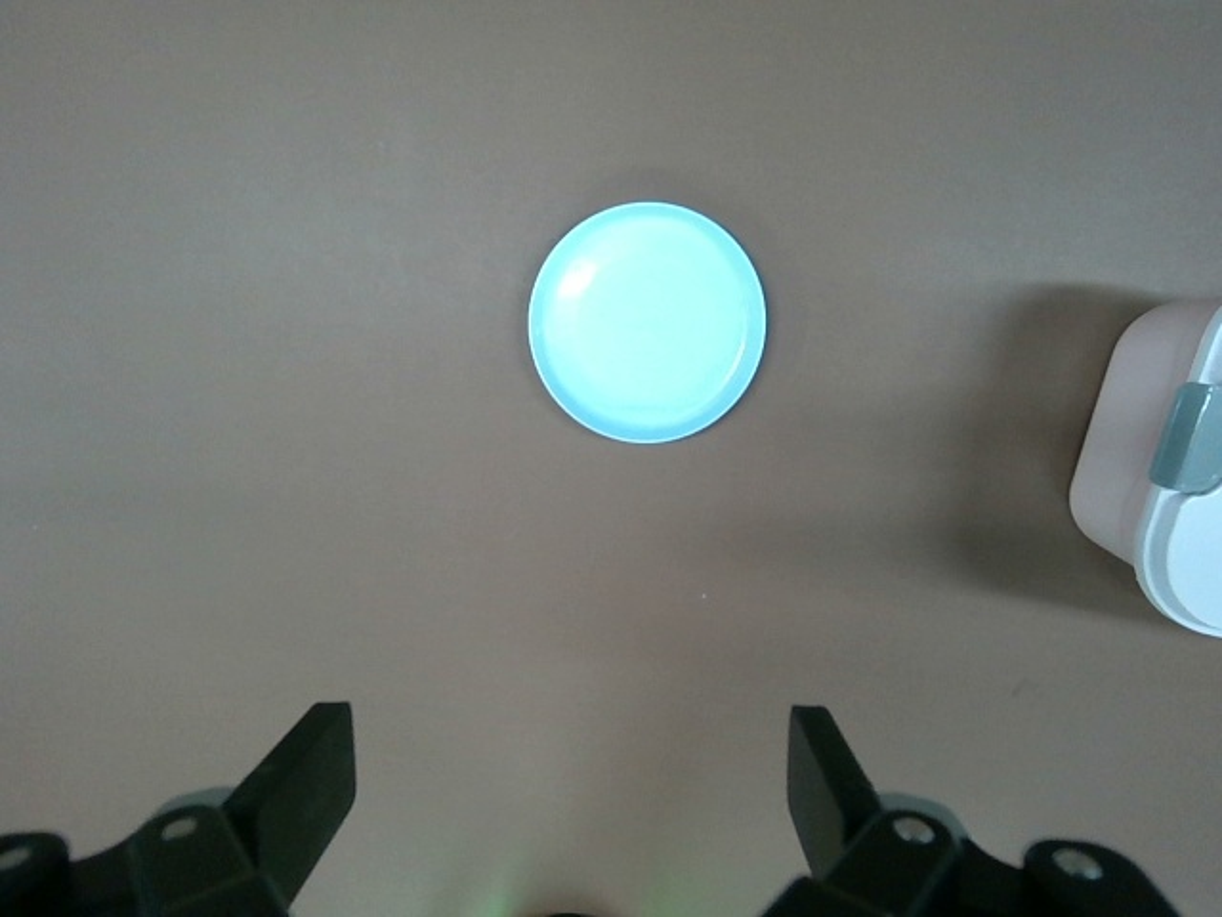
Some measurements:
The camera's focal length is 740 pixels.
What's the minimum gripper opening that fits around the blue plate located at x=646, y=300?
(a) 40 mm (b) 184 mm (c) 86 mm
(b)
